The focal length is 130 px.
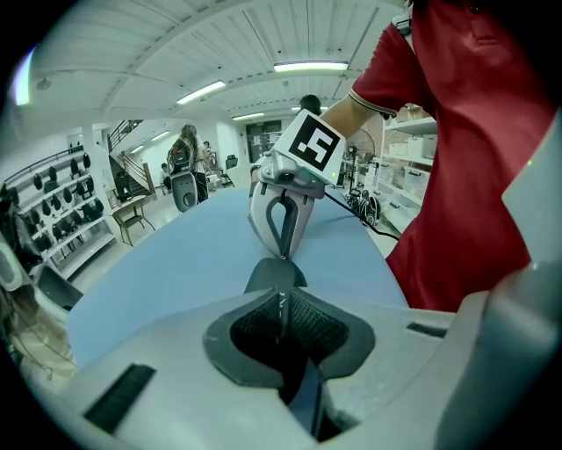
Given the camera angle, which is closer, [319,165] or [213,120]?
[319,165]

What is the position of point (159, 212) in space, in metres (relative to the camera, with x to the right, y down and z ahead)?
(-3.236, -0.265, 2.722)

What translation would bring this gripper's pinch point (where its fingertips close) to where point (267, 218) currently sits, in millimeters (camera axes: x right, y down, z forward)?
(-29, -59, 64)

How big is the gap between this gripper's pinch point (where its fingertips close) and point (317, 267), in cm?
11.7

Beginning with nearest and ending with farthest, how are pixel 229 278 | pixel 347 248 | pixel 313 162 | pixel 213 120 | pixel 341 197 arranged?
pixel 313 162 → pixel 229 278 → pixel 347 248 → pixel 341 197 → pixel 213 120

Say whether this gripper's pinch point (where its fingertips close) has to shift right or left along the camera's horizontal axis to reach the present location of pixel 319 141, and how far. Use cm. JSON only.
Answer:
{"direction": "right", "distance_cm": 3.9}

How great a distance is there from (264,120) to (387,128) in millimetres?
4898

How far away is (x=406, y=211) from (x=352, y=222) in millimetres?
1589

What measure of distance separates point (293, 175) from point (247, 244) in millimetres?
186

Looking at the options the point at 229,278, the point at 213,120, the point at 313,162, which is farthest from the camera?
the point at 213,120

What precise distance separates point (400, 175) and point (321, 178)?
83.21 inches

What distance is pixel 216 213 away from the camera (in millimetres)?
435

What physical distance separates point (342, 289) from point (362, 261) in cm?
7.4

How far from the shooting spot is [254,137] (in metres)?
4.92

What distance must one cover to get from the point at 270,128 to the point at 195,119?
289.7 centimetres

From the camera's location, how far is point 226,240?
0.30 meters

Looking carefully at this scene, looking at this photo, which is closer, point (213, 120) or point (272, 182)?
point (272, 182)

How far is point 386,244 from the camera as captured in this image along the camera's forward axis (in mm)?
1379

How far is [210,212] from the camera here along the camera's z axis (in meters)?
0.45

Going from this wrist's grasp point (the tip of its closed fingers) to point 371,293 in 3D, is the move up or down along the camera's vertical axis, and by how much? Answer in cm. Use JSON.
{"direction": "down", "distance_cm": 4.8}

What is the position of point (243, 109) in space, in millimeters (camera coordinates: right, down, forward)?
(-1503, -4285, 4027)

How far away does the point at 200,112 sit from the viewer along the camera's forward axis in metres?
3.30

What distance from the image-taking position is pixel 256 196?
0.17 meters

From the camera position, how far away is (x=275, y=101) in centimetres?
380.0

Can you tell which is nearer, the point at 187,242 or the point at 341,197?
the point at 187,242

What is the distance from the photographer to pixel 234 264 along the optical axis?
23.2 cm

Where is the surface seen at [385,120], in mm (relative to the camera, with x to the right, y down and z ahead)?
(1615, -1617, 1486)
